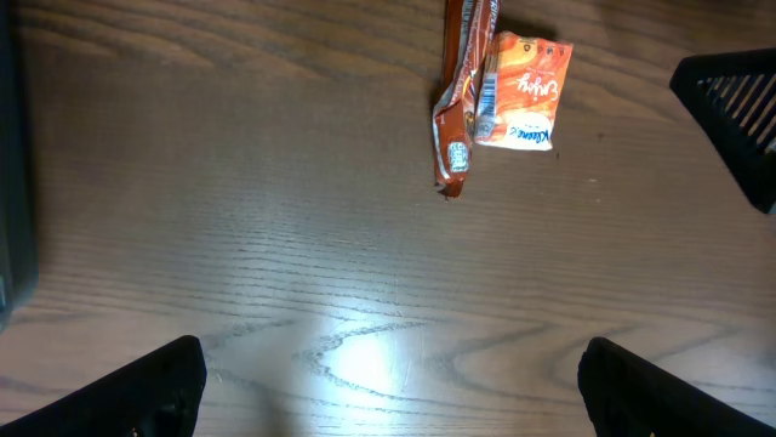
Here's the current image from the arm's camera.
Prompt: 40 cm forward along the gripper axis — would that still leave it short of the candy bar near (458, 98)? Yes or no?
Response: No.

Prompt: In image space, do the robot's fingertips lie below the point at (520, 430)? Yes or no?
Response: No.

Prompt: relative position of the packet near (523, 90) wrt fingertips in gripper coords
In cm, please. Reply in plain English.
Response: Approximately 8.7 cm to the right, 3.4 cm up and 20.0 cm forward.

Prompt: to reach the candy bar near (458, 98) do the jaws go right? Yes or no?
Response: Yes.

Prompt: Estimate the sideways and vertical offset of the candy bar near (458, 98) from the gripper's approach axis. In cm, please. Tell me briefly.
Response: Shift 4.4 cm to the right and 3.0 cm up.

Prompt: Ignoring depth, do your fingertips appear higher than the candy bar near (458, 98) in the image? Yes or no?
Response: No.

